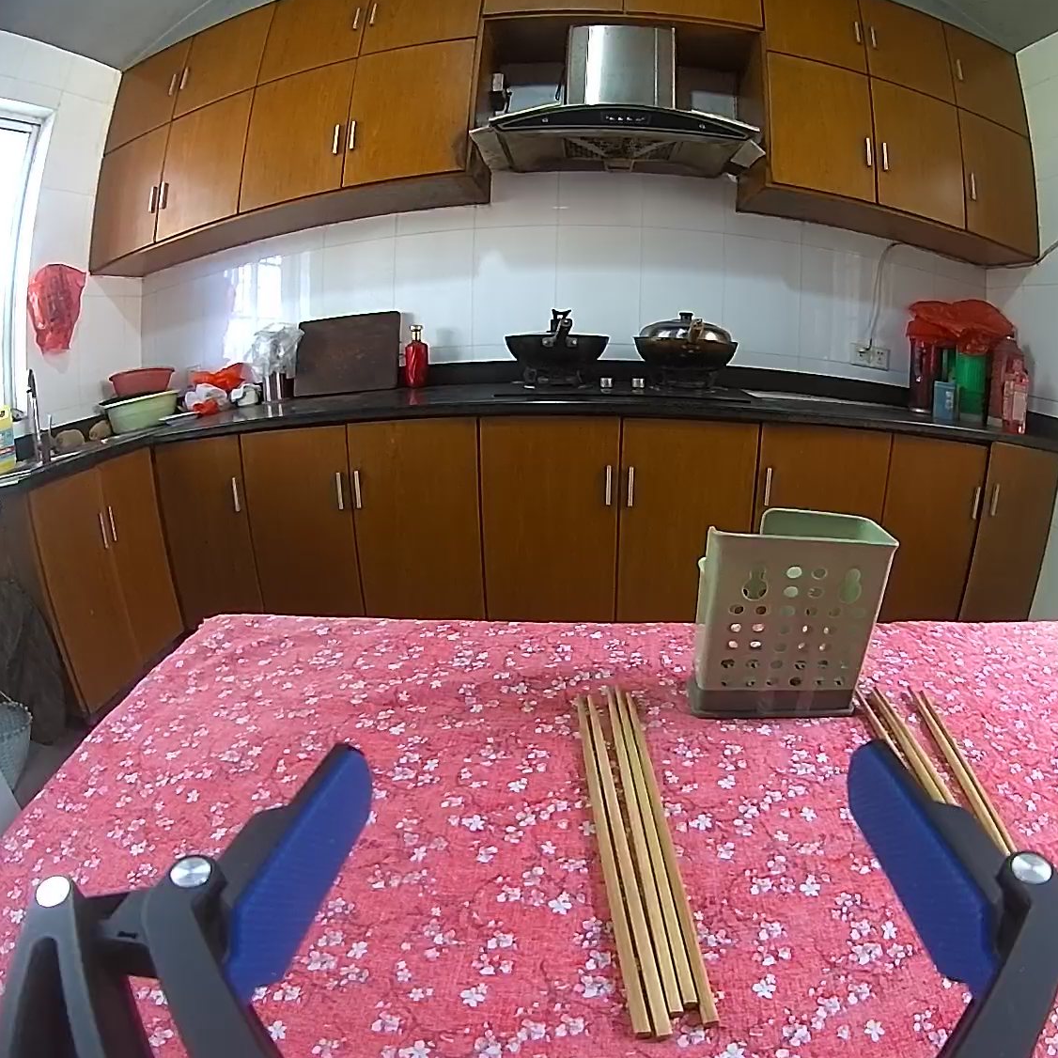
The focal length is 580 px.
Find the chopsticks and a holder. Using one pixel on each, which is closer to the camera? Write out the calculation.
Chopsticks: at (644, 851), depth ≈ 29.2 cm
Holder: at (789, 626), depth ≈ 39.5 cm
Compare the depths: 29.2 < 39.5
Closer: chopsticks
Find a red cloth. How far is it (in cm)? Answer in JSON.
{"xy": [444, 917], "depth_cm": 24.6}
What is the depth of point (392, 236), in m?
1.749
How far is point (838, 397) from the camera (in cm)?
204.5
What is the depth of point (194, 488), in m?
1.492
